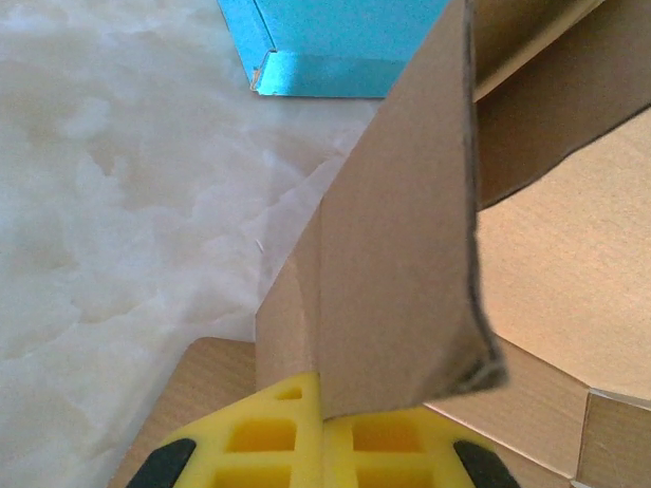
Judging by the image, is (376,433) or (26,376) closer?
(376,433)

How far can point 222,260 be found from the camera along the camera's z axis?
182mm

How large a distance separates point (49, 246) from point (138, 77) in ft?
0.317

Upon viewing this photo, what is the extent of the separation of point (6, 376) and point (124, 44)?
0.531 ft

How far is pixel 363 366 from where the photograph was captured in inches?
2.62

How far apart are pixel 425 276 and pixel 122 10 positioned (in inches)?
9.37

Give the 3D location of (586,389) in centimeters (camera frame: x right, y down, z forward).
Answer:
(12.9, 7.2, 20.4)

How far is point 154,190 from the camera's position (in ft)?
0.598

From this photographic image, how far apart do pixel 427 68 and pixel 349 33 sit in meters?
0.198

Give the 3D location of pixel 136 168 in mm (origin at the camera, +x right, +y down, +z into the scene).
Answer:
(-84, -34, 183)

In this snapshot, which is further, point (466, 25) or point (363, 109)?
point (363, 109)

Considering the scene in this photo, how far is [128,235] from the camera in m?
0.170

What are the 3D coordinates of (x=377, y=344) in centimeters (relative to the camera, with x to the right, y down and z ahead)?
(0.8, 1.5, 6.4)

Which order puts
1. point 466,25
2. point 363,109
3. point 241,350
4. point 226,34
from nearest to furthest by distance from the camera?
point 466,25 → point 241,350 → point 226,34 → point 363,109

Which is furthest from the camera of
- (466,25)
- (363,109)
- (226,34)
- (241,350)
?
(363,109)

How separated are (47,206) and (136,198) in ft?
0.109

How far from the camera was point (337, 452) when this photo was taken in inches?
2.39

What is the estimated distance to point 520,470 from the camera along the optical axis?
0.190 meters

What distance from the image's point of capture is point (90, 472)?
0.435 feet

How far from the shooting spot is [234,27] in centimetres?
23.5

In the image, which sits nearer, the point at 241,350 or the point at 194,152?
the point at 241,350

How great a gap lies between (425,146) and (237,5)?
213mm

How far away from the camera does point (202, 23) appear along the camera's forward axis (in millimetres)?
236
